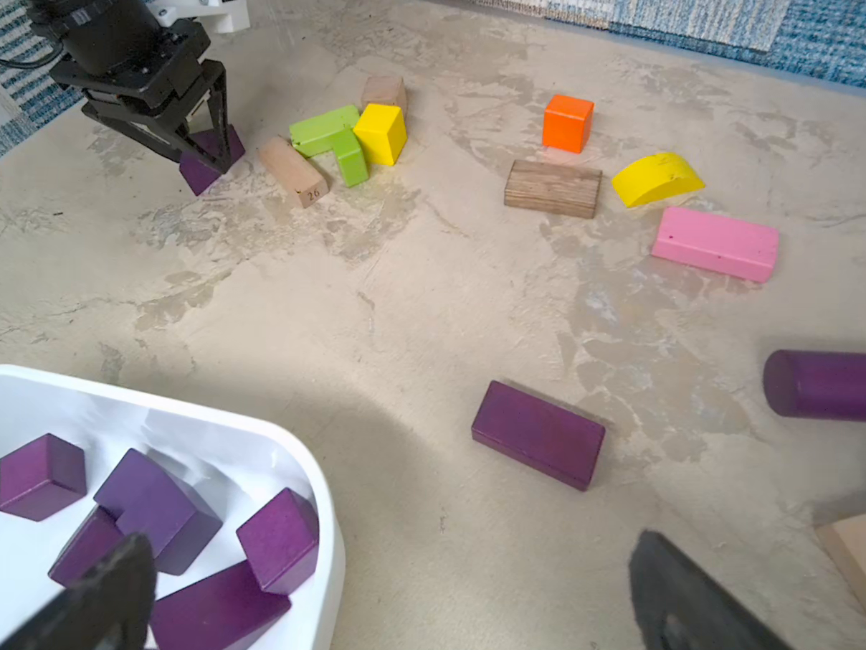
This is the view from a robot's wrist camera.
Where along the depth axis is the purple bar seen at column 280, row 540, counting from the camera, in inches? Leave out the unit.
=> 8.6
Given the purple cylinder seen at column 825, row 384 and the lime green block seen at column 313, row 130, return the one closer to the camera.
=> purple cylinder
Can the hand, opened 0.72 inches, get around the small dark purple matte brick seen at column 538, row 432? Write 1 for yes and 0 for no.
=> 0
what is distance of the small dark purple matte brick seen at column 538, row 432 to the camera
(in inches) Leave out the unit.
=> 9.5
